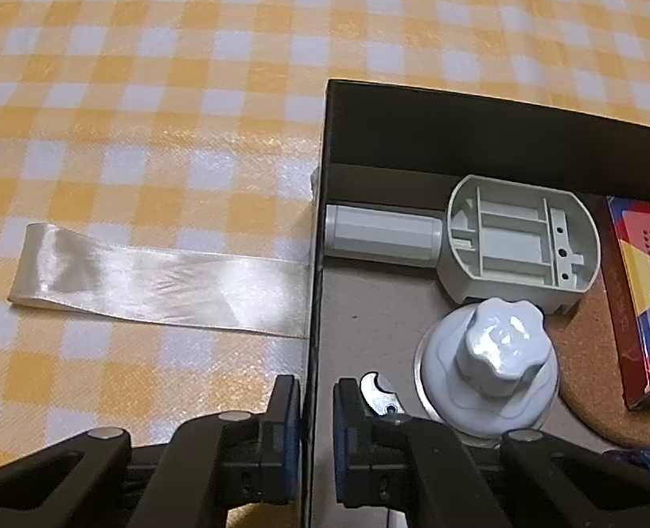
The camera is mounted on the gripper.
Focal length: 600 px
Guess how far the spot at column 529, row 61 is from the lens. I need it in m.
Approximately 0.294 metres
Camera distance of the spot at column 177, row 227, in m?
Approximately 0.234 metres
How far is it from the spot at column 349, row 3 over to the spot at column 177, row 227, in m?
Approximately 0.160 metres
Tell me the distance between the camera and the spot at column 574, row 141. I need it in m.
Approximately 0.208 metres
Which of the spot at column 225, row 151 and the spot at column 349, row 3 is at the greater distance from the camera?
The spot at column 349, row 3
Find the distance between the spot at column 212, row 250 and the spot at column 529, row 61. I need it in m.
Approximately 0.197 metres
